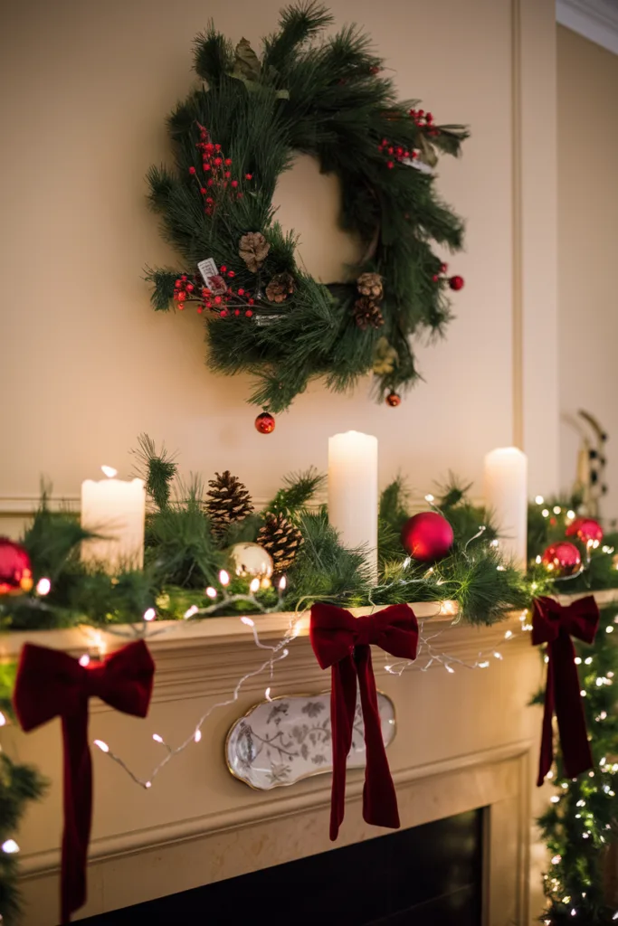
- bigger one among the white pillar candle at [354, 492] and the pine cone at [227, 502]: white pillar candle
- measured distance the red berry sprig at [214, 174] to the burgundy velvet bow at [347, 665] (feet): 2
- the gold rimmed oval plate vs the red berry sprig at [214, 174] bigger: gold rimmed oval plate
